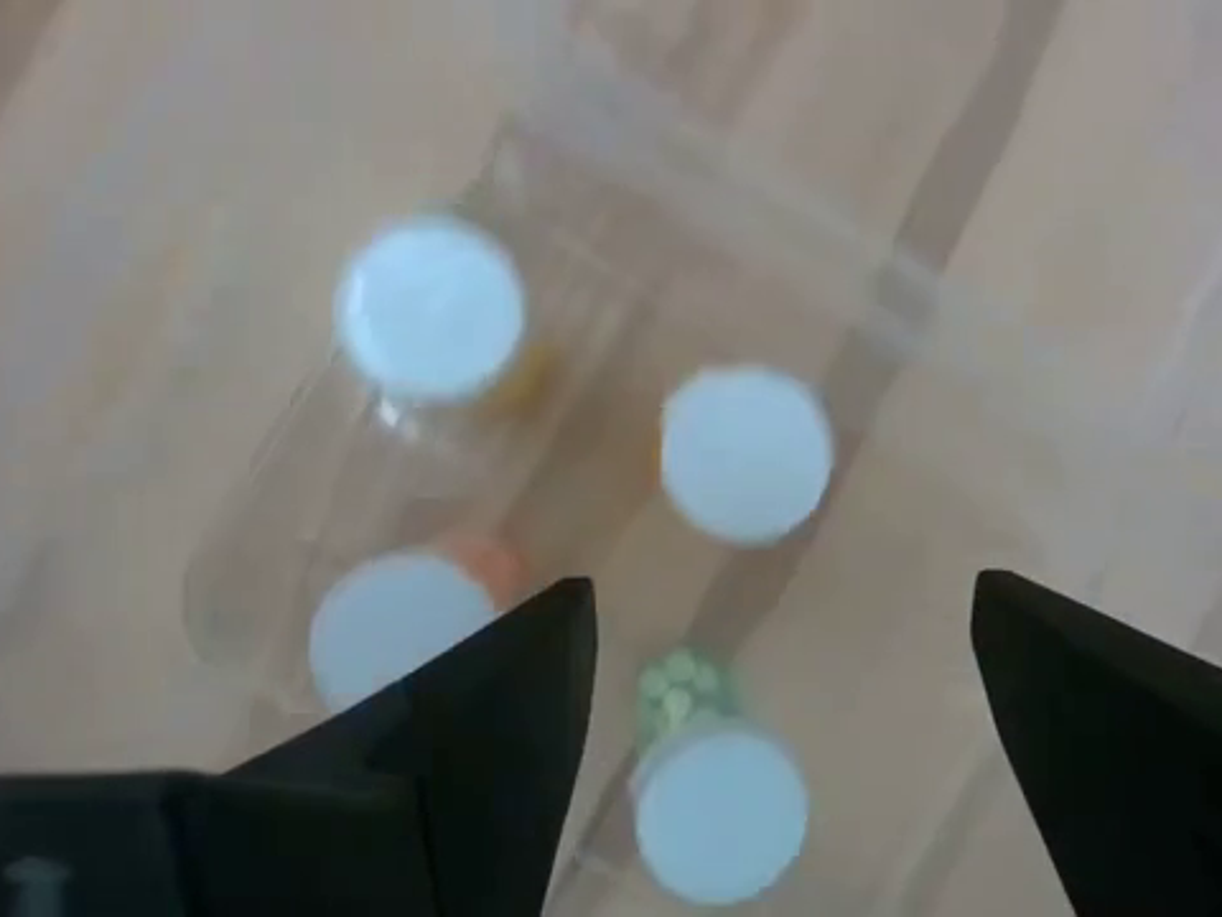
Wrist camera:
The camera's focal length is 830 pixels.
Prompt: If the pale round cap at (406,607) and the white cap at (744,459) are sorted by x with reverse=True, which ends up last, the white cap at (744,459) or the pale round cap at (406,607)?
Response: the pale round cap

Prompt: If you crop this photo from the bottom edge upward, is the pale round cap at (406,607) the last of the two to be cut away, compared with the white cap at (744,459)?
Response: no

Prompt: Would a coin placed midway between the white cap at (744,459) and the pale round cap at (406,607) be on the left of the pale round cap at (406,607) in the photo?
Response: no

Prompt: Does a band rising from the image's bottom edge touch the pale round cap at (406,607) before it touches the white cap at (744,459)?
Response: yes

